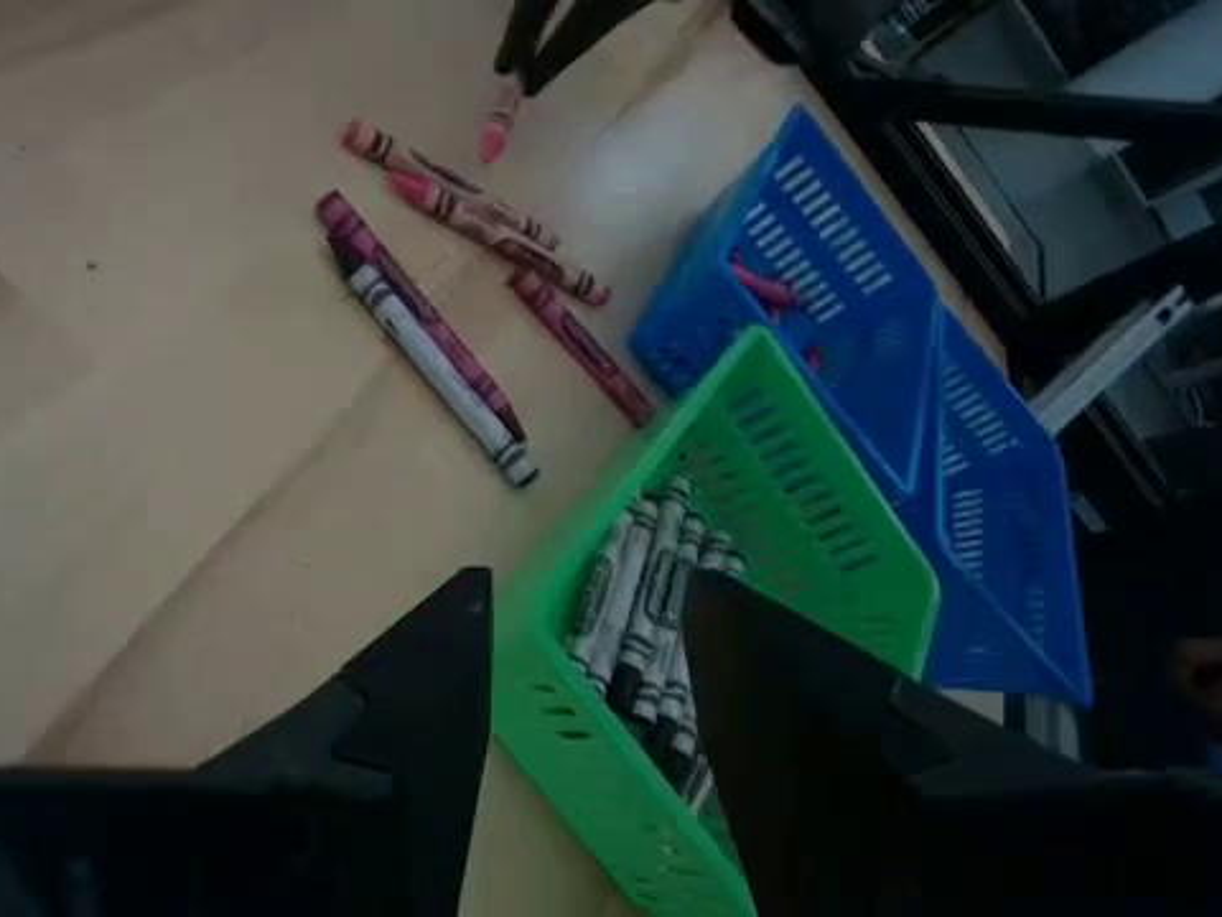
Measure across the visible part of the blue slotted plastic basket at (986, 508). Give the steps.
Physical size ≈ 16.8 cm
Opposite edges: (959, 322), (1007, 691)
Size in the image = √((1007 − 959)² + (691 − 322)²) = 372 px
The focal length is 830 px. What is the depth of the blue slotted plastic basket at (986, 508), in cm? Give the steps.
Distance from the camera = focal length × physical size ÷ size in the image = 830 × 16.8 ÷ 372 = 37.5 cm
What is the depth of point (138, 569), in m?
0.175
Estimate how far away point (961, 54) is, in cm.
390.2
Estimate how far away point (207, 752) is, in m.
0.171
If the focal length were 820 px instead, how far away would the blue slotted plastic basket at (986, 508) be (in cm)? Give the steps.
Distance from the camera = focal length × physical size ÷ size in the image = 820 × 16.8 ÷ 372 = 37.0 cm
